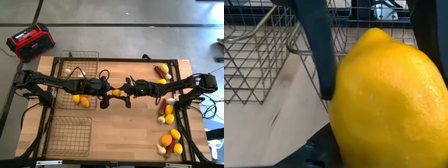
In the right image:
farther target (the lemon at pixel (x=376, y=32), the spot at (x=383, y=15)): the spot at (x=383, y=15)
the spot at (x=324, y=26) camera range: 0.08m
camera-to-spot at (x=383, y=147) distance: 0.07m
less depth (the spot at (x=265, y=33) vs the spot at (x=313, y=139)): the spot at (x=313, y=139)
